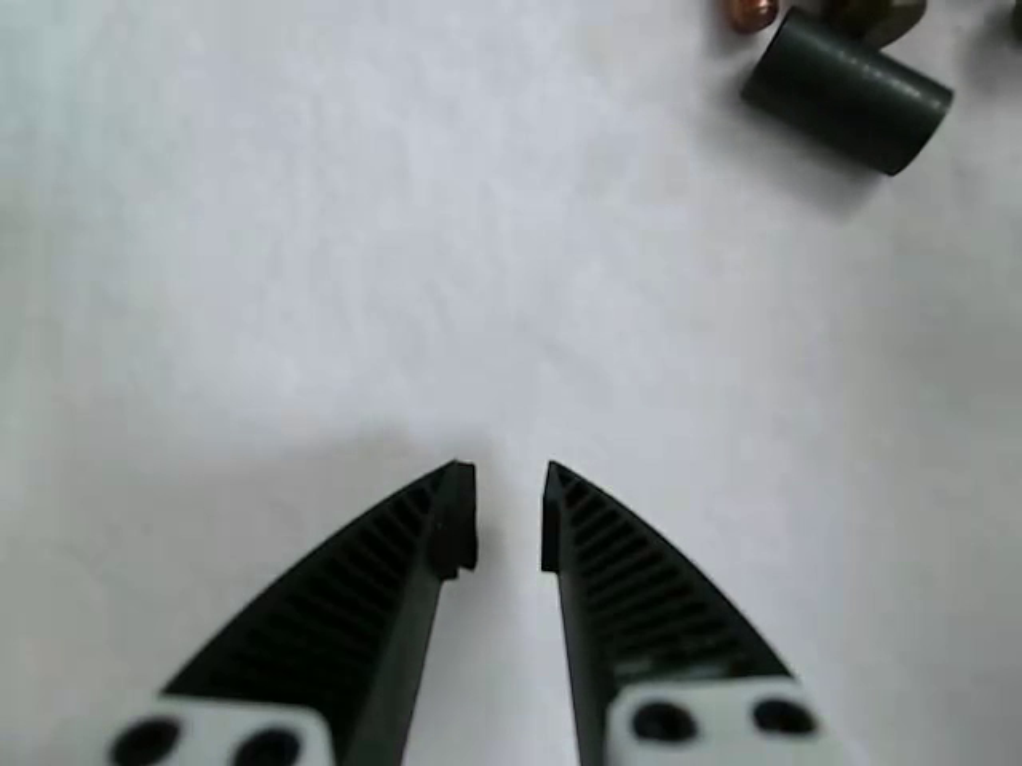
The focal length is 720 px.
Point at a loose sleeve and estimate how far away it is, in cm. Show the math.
Position in the image: (845, 93)
Endpoints: (765, 52), (929, 139)
Apparent span = sqrt((929 - 765)**2 + (139 - 52)**2) = 186 px
True span ~ 3.3 cm
Depth = focal length * true span / apparent span = 720 * 3.3 / 186 = 12.8 cm
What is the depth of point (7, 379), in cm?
14.5
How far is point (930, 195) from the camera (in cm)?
14.6
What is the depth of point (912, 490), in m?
0.14
